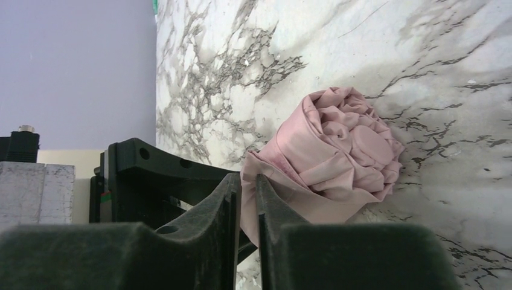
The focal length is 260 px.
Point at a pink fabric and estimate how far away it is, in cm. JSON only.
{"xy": [329, 165], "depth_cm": 12.1}
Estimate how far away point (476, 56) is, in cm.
10.9
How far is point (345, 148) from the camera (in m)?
0.121
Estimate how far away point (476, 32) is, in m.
0.109
